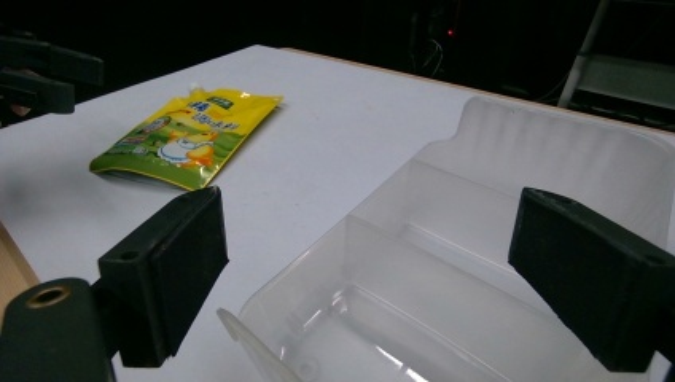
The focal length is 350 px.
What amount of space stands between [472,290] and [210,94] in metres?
0.429

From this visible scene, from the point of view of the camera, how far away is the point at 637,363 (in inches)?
2.65

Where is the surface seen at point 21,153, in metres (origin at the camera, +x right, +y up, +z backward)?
(-0.376, 0.044, -0.410)

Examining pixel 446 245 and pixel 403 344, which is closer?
pixel 403 344

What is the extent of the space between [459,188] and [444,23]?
1.945 metres

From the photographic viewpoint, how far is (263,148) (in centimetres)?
39.0

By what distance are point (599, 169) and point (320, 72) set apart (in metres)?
0.437

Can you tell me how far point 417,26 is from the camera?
176.5cm

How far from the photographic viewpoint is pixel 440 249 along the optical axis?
0.262m

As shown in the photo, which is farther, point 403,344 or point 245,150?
point 245,150

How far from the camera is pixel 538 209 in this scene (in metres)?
0.087

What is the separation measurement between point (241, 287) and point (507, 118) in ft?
0.735

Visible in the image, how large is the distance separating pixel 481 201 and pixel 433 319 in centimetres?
8.4

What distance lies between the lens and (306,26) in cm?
129.2

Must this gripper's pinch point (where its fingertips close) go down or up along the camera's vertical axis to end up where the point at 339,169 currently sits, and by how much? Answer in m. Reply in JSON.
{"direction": "up", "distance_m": 0.028}

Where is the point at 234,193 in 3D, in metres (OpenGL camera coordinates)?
(-0.097, -0.003, -0.328)

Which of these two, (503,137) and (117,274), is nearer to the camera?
(117,274)

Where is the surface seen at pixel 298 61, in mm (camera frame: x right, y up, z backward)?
(-69, 233, -623)

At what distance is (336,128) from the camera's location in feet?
1.372

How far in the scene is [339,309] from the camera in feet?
0.733

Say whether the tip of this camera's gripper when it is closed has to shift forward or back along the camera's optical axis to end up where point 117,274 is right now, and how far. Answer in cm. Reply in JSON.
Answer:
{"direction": "back", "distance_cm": 5.2}

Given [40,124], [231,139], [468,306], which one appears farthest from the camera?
[40,124]

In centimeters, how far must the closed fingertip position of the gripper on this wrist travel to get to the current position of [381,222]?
14.5

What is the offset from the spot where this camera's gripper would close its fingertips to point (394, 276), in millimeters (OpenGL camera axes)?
(25, -44, -91)

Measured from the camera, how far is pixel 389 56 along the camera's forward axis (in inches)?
63.21

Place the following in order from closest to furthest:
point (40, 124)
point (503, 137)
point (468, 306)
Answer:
point (468, 306) → point (503, 137) → point (40, 124)

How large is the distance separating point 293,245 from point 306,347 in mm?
85
